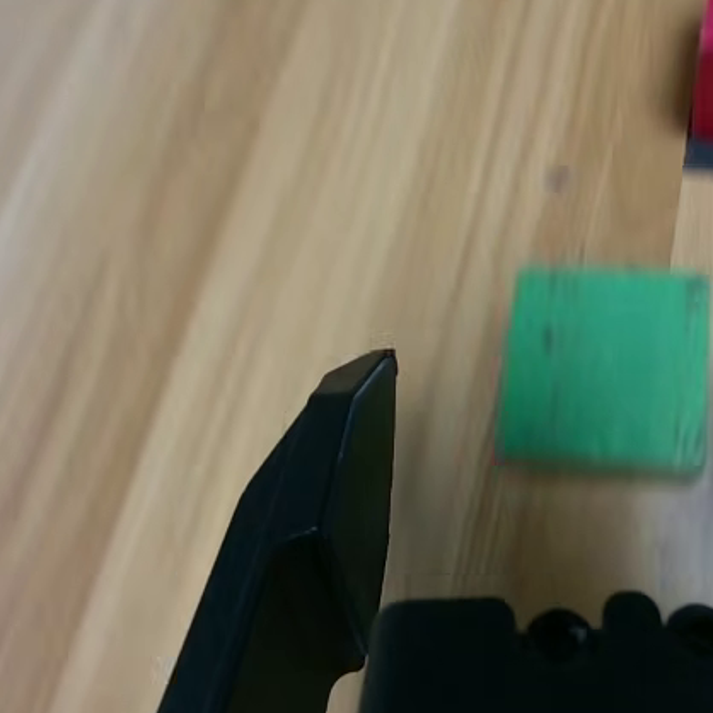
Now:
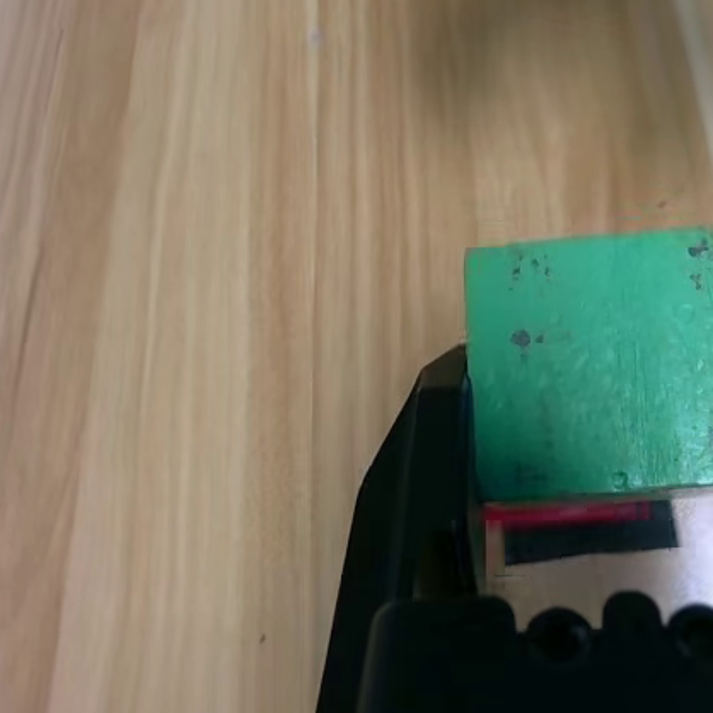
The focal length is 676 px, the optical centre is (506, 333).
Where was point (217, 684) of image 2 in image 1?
[393, 228]
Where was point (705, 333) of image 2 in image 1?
moved
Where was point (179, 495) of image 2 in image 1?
[394, 77]
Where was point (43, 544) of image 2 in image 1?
[266, 97]
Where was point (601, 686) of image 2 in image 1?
on the gripper
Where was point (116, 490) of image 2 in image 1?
[338, 66]
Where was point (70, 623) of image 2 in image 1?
[277, 159]
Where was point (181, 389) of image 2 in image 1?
out of view
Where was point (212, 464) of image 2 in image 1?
[429, 58]
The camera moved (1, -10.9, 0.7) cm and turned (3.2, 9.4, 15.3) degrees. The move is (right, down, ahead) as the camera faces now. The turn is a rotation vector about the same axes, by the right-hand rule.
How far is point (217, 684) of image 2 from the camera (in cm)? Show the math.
Match in image 1: (393, 228)
Lens distortion: small
Without the rotation = (393, 228) rotated by (-3.2, -9.4, -15.3) degrees = (257, 312)
Disparity in y = 312 - 684 = -372 px
Pixels from centre = 312 - 333 = -21 px
Depth = (focal length * move down - pixels from centre * move ahead) / disparity = (676 * (-10.9) - (-21) * 0.7) / (-372) = (-7368.4 - (-14.7)) / (-372) = -7353.7 / (-372) = 19.8 cm
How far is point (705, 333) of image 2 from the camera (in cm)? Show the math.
Match in image 1: it moved, so can't triangulate
Depth by eye: about 10.2 cm
